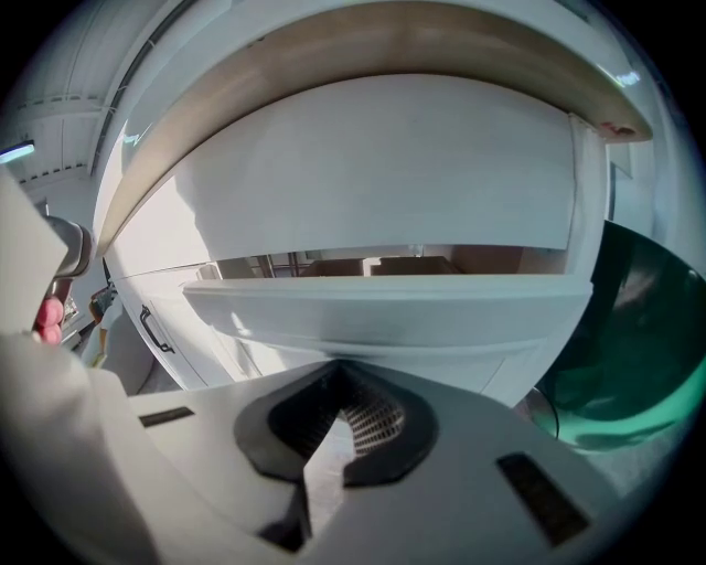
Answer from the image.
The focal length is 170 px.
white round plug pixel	Not in frame
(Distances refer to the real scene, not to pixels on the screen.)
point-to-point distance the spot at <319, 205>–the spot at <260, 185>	3.8 cm
